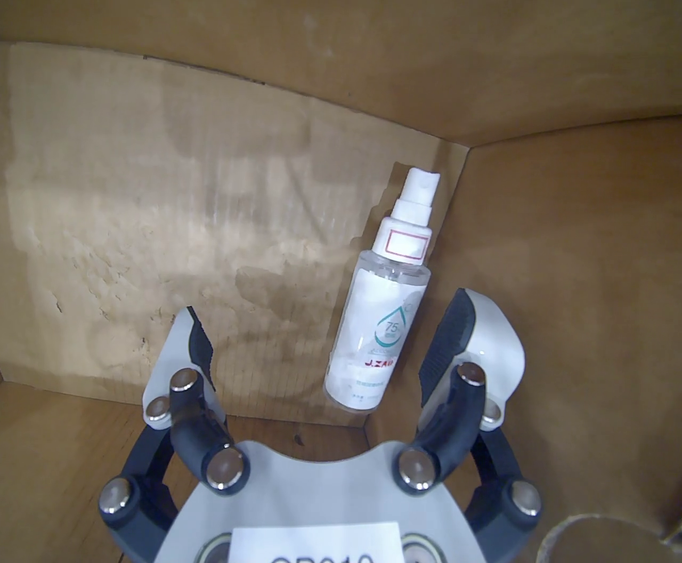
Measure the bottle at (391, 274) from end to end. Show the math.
Physical size ≈ 13.9 cm
Edge pixels: (343, 408), (428, 173)
Size in the image = √((428 − 343)² + (408 − 173)²) = 250 px
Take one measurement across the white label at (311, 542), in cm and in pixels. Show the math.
Physical size ≈ 3.2 cm
Edge pixels: (230, 542), (401, 542)
Size in the image = 401 − 230 = 171 px
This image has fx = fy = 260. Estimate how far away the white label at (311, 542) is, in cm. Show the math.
Depth = focal length × physical size / size in the image = 260 × 3.2 / 171 = 4.9 cm
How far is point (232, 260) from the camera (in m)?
0.150
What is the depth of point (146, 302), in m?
0.155
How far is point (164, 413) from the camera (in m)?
0.075
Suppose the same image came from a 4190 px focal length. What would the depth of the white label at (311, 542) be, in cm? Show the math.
Depth = focal length × physical size / size in the image = 4190 × 3.2 / 171 = 78.4 cm
